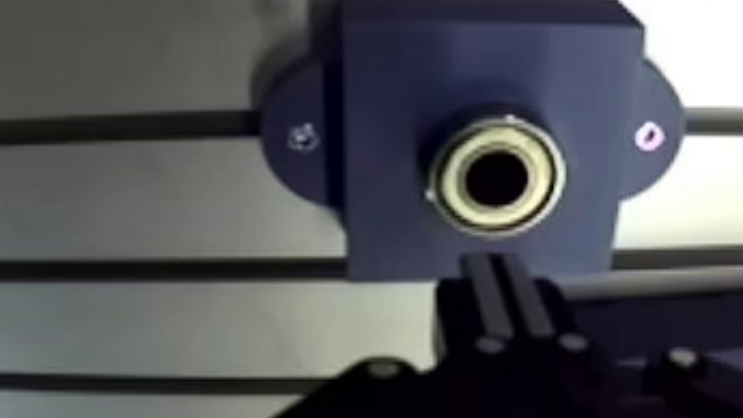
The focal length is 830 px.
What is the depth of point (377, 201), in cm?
21.3
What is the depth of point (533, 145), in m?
0.197
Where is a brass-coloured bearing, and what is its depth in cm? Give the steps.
Pixel: (500, 171)
Endpoints: (451, 223), (544, 130)
Span in the image = √((544 − 451)² + (223 − 130)²) = 132 px
Physical span ≈ 3.3 cm
Distance = focal length × physical span ÷ span in the image = 830 × 3.3 ÷ 132 = 20.8 cm
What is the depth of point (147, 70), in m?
0.220
